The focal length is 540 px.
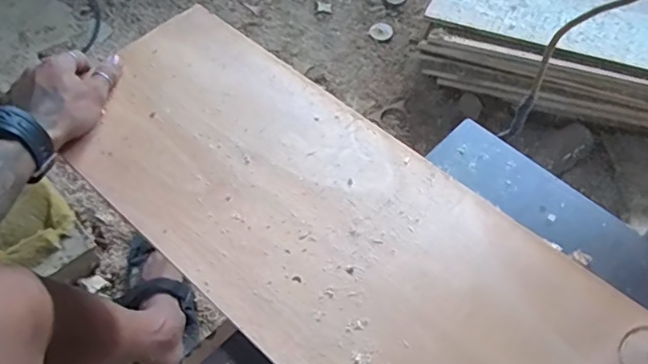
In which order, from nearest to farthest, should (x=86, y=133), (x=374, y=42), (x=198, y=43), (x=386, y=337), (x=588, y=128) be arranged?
(x=386, y=337) → (x=86, y=133) → (x=198, y=43) → (x=588, y=128) → (x=374, y=42)

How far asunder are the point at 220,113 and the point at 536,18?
795 mm

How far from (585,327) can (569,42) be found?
0.766m

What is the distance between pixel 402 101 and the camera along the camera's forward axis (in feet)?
3.823

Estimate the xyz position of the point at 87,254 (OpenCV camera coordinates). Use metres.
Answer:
(-0.398, 0.122, 0.909)

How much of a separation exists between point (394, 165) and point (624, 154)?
0.743 m

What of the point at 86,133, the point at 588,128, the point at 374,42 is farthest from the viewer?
the point at 374,42

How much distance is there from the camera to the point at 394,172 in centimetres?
50.7

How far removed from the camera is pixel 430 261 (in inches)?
17.96

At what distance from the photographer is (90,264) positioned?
3.030 feet

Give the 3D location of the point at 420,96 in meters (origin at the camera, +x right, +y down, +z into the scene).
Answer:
(0.210, -0.186, 1.171)

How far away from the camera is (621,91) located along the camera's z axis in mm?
1016

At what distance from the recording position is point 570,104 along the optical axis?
3.430 ft

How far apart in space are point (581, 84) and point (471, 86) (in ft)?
0.670

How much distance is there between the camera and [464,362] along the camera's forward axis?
1.347 feet

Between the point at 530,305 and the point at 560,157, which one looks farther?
the point at 560,157

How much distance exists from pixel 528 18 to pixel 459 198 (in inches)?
28.69

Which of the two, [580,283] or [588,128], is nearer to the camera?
[580,283]

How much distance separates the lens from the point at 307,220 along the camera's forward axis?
0.475 meters

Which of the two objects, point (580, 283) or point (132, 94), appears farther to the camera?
point (132, 94)

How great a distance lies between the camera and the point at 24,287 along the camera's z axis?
43.8 centimetres

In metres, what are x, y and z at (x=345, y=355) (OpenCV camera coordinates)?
(0.016, 0.132, 0.411)

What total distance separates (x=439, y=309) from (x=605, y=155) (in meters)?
0.794
